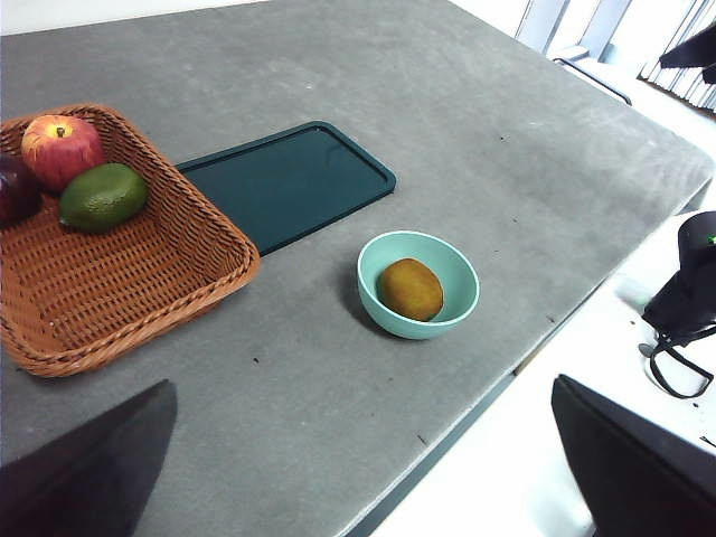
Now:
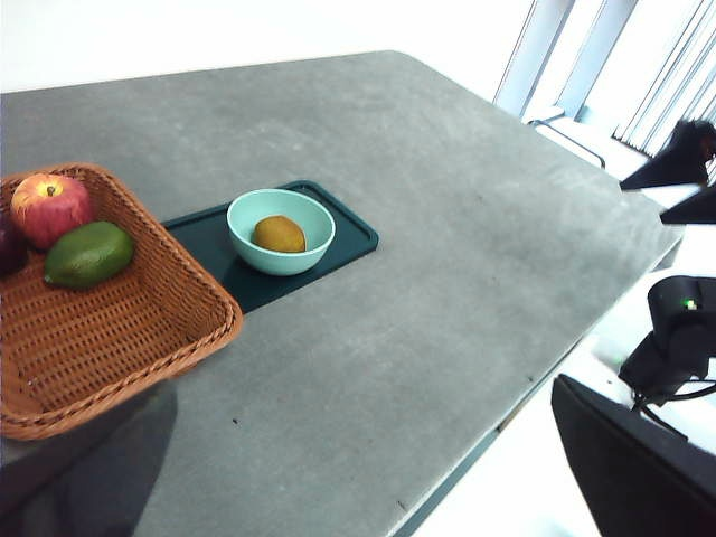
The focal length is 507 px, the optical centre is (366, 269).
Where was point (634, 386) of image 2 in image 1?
[659, 327]
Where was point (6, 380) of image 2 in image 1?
[28, 321]
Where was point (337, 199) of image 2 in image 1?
[352, 141]
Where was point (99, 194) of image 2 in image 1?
[109, 135]
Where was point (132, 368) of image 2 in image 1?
[152, 309]
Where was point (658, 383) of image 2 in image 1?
[683, 323]
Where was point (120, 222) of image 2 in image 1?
[132, 163]
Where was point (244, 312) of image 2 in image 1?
[261, 254]
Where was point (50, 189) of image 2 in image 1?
[60, 130]
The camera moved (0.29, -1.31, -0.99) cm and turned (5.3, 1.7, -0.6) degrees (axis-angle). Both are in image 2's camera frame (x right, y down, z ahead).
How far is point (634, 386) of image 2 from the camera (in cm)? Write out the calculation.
Match in image 1: (659, 327)
Lens distortion: small
With the camera's turn undone = (659, 327) rotated by (-5.3, -1.7, 0.6) degrees = (643, 377)
Shift in x = 643 - 634 = 9 px, too small to triangulate
Estimated depth: about 57.8 cm
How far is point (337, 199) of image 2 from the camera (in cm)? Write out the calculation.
Match in image 1: (352, 141)
Lens distortion: small
With the camera's turn undone = (352, 141) rotated by (-5.3, -1.7, 0.6) degrees = (338, 190)
Shift in y = 190 - 199 = -9 px, too small to triangulate
Estimated depth: about 72.1 cm
